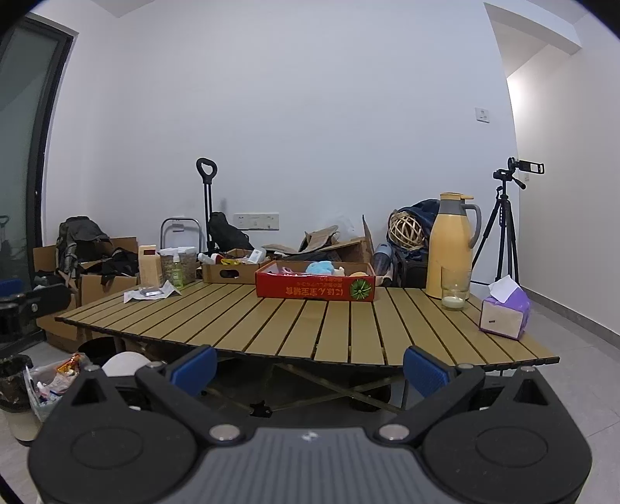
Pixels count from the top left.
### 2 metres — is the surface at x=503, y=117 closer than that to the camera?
yep

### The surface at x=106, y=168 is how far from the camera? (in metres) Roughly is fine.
1.6 metres

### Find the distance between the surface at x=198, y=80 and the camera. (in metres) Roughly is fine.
1.4 metres

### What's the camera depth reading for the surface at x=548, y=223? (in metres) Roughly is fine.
2.0 metres

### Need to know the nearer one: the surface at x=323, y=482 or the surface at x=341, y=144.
the surface at x=323, y=482

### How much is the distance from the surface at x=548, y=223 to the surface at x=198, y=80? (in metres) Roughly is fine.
3.1 metres

